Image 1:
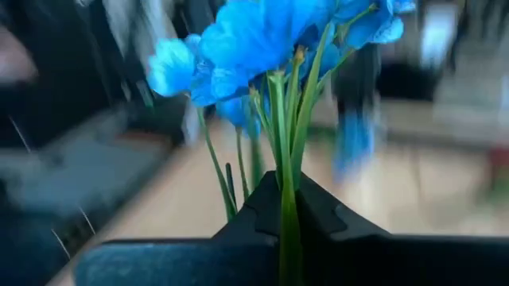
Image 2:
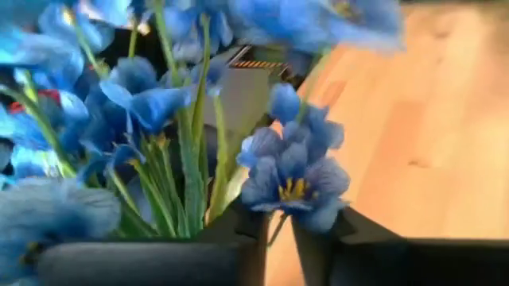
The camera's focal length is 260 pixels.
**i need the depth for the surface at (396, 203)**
Measured from the camera, the surface at (396, 203) is 32 centimetres away.

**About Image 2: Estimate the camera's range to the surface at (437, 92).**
In camera coordinates, the surface at (437, 92) has a depth of 42 centimetres.

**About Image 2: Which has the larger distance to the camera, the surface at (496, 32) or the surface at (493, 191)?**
Given the surface at (496, 32) and the surface at (493, 191), the farther one from the lens is the surface at (496, 32).

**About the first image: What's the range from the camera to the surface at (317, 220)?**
The distance from the camera to the surface at (317, 220) is 7 centimetres.

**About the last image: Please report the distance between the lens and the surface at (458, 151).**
The surface at (458, 151) is at a depth of 33 centimetres.

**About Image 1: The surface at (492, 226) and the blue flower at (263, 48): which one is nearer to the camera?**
When the surface at (492, 226) and the blue flower at (263, 48) are compared by distance to the camera, the closer is the blue flower at (263, 48).

